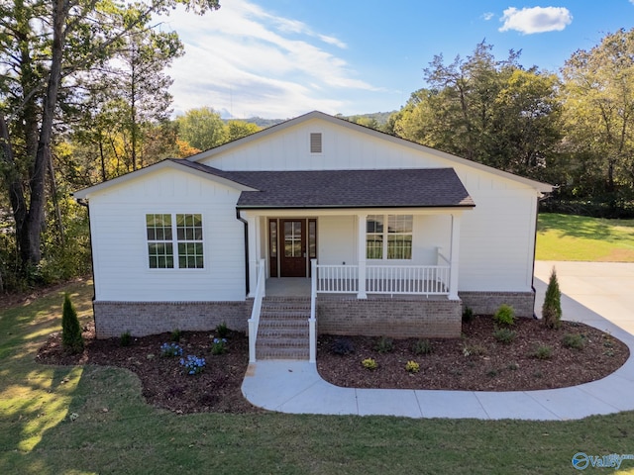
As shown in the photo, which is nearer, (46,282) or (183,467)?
(183,467)

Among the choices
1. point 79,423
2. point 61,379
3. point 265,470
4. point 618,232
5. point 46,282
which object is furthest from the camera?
point 618,232

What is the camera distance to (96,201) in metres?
10.1

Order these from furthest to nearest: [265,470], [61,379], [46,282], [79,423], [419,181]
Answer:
1. [46,282]
2. [419,181]
3. [61,379]
4. [79,423]
5. [265,470]

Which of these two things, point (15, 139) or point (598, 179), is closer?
point (15, 139)

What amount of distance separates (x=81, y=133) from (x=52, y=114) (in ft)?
12.3

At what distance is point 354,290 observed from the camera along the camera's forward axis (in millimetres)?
10734

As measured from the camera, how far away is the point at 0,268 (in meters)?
15.5

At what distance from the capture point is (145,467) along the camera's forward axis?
527 centimetres

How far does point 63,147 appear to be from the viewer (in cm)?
2159

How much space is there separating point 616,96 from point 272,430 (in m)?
34.7

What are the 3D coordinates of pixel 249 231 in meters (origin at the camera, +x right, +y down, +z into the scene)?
(-1.79, -0.17, 10.04)

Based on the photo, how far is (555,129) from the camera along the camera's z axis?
104 feet

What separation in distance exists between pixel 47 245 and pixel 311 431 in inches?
681

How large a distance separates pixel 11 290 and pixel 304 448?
51.9 ft

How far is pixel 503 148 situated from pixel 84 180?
103 ft

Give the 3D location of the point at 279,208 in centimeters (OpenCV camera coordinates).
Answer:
(-95, -74, 970)

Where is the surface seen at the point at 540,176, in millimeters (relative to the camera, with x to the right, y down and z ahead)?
(19290, -5261, 32875)

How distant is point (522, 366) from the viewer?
327 inches

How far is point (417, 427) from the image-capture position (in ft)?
20.1

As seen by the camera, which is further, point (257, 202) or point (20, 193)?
point (20, 193)

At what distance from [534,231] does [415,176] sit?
368 centimetres

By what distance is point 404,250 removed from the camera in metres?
11.5
